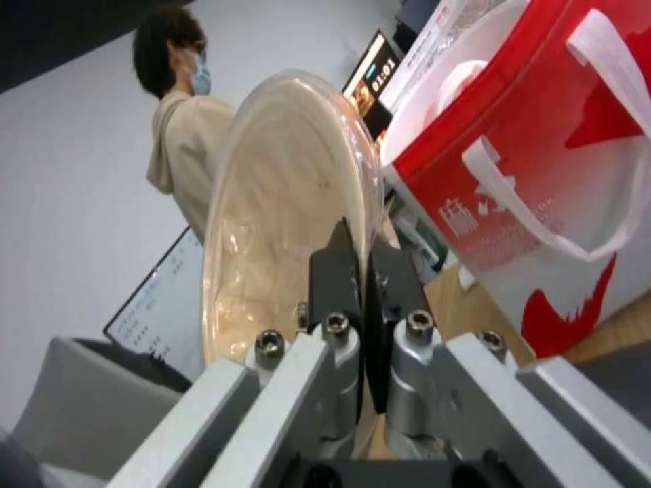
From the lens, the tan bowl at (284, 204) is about 0.194 m away.
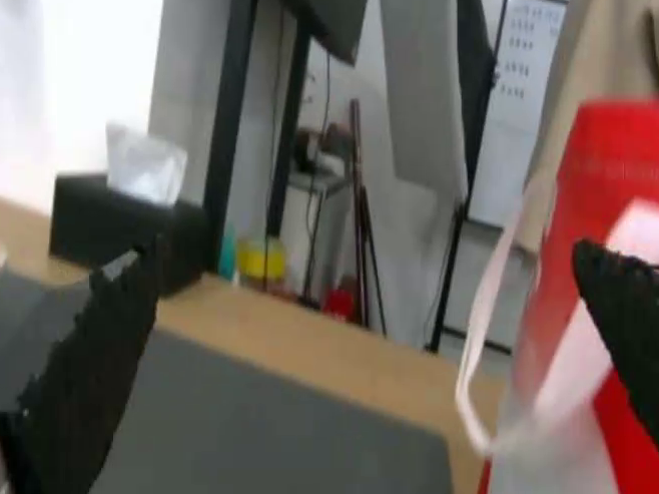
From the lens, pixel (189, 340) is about 0.621 m away.
